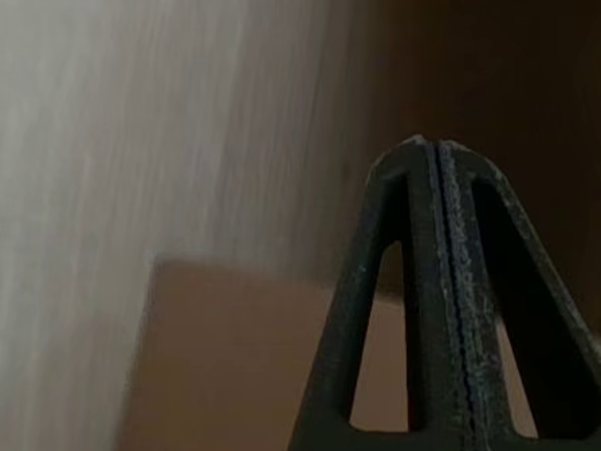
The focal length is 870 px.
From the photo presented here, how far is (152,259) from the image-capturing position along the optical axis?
234 millimetres

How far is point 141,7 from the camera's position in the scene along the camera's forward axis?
0.743 feet

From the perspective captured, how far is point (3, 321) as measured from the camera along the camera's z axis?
8.00 inches

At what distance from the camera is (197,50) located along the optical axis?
0.792 feet

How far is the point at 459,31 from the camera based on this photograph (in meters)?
0.343

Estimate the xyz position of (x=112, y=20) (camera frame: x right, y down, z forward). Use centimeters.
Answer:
(-4.7, -5.1, 22.0)

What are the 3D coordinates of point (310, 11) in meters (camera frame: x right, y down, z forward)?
(0.003, -0.067, 0.273)

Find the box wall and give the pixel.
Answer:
(223,412)

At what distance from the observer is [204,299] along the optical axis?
0.766 ft

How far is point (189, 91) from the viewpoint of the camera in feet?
0.790

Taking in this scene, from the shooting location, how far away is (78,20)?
21.3 cm
